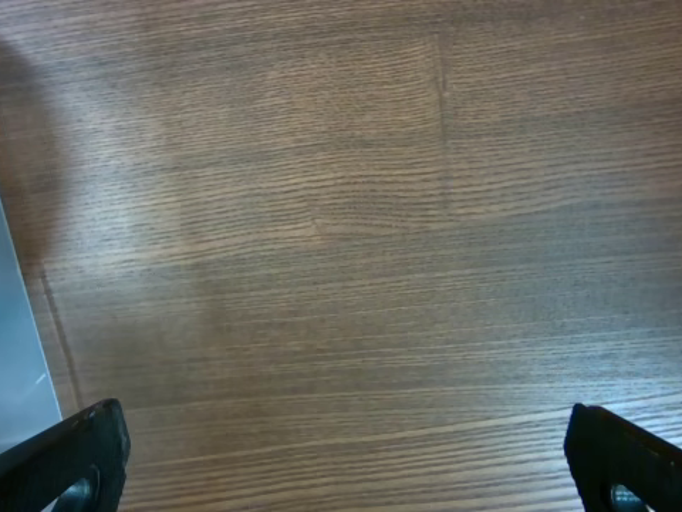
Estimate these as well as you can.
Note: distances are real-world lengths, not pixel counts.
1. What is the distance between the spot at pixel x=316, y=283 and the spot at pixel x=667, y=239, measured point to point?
~199 mm
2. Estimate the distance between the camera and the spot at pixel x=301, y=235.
~258 mm
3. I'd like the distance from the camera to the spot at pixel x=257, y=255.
~261 mm
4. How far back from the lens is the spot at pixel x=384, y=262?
~259 mm
